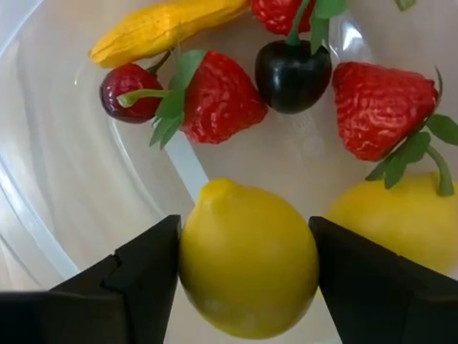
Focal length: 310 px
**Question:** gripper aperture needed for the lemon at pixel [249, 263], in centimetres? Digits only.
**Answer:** 4.2

